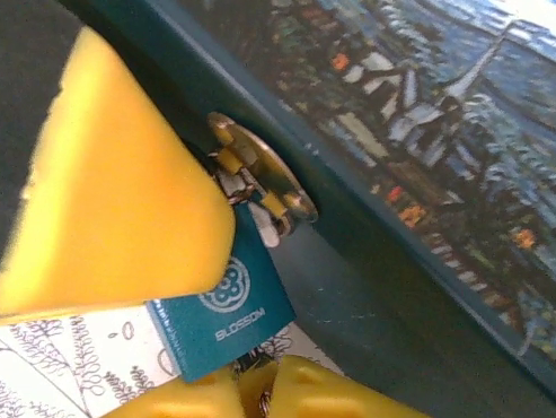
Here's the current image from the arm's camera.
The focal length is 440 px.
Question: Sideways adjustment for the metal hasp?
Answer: 0.2 centimetres left.

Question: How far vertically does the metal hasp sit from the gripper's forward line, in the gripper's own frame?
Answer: That's 5.1 centimetres up, gripper frame.

